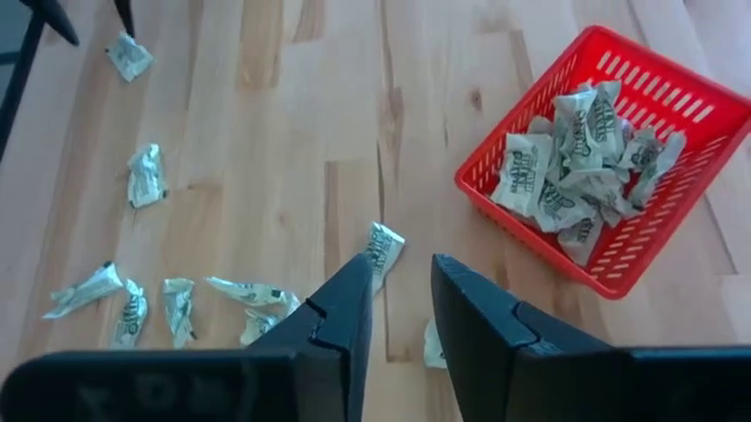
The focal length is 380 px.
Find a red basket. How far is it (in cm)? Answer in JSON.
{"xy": [671, 100], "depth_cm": 25.1}
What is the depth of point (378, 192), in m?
0.299
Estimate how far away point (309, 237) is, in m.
0.295
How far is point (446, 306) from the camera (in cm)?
9.4
